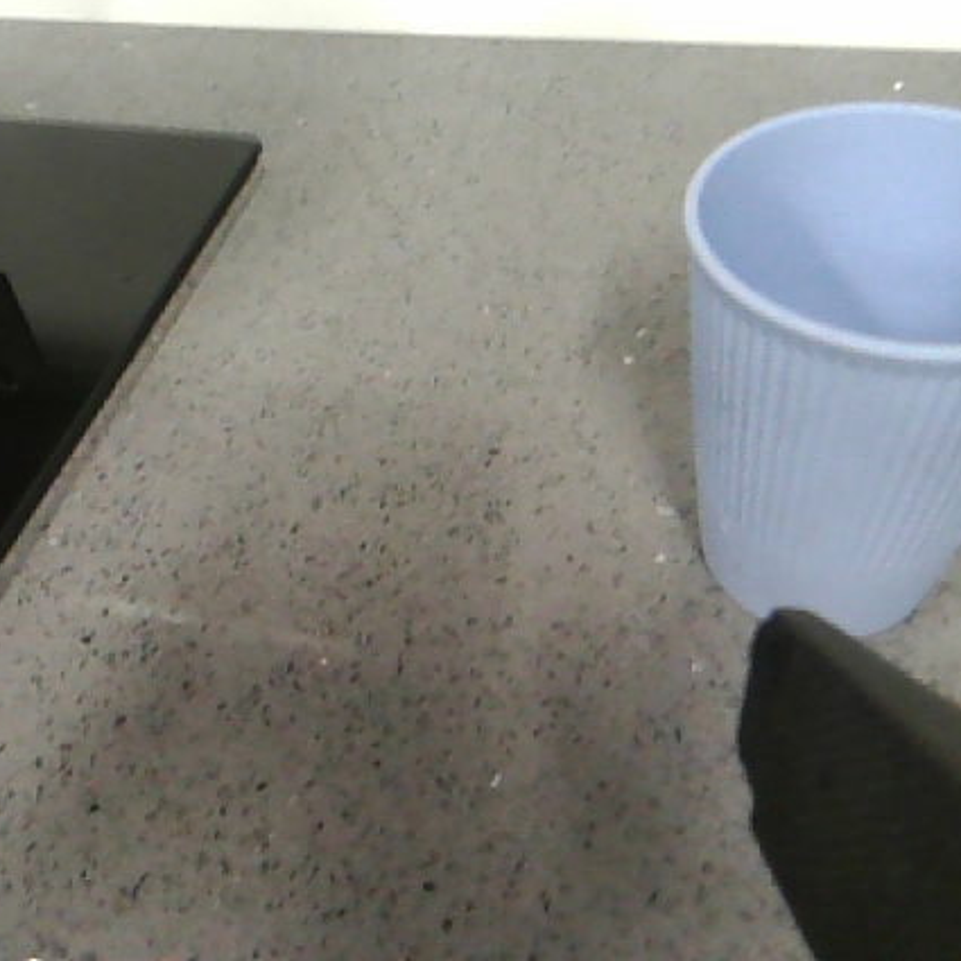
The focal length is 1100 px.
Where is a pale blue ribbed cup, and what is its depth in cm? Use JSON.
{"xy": [871, 376], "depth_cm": 19.9}
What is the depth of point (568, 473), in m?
0.323
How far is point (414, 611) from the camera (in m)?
0.295
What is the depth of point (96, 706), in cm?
28.5
